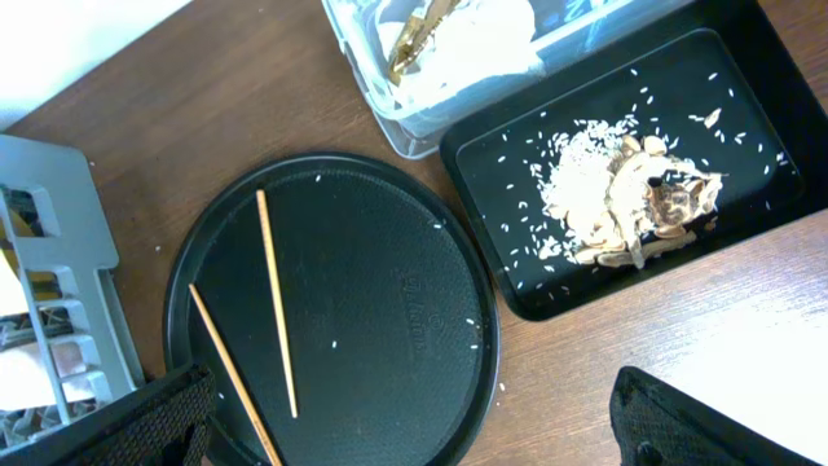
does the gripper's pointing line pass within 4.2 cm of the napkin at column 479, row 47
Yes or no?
no

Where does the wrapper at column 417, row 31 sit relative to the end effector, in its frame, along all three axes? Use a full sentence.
To touch the wrapper at column 417, row 31, the robot must shift its gripper 0.4 cm to the right, 7.9 cm up and 36.5 cm forward.

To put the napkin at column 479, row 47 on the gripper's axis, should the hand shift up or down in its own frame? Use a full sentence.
In the end effector's frame, pointing straight at the napkin at column 479, row 47 requires the gripper to move up.

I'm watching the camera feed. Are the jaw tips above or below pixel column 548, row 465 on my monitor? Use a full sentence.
In the image, the jaw tips are above pixel column 548, row 465.

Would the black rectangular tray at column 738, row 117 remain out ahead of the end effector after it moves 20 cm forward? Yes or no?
yes

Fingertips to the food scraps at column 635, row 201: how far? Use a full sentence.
Measured at the fingertips, my distance to the food scraps at column 635, row 201 is 33.3 cm.

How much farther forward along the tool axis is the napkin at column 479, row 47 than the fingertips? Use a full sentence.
Measured along the approach axis, the fingertips are short of the napkin at column 479, row 47 by 33.8 cm.

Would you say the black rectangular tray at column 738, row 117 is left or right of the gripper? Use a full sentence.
To grasp the black rectangular tray at column 738, row 117, the jaws have to slide right.

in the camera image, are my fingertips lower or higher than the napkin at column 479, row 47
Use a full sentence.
The fingertips are lower in the camera image.

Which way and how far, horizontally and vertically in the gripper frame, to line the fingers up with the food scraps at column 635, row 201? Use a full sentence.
Aligning the claw with the food scraps at column 635, row 201 in the gripper frame takes 19.2 cm to the right and 5.4 cm down.

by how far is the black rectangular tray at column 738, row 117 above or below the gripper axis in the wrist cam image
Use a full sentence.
From the hand camera's perspective, the black rectangular tray at column 738, row 117 is offset from the gripper centerline by 1.3 cm up.

